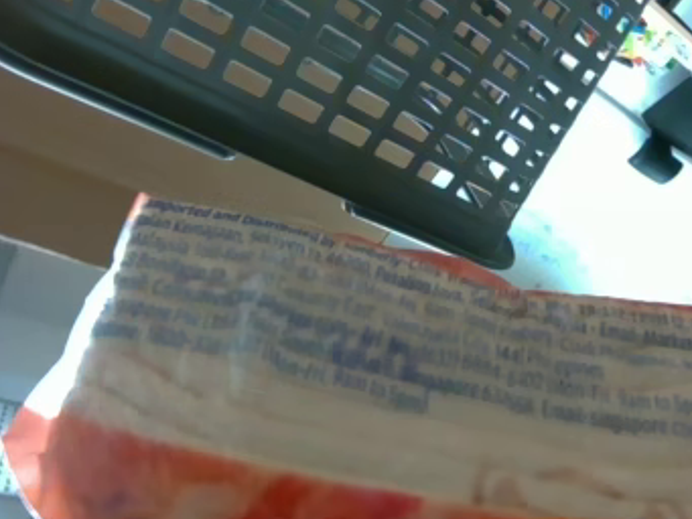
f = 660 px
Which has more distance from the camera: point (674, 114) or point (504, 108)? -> point (674, 114)
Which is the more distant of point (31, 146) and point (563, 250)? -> point (563, 250)
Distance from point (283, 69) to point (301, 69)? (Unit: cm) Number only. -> 2.2
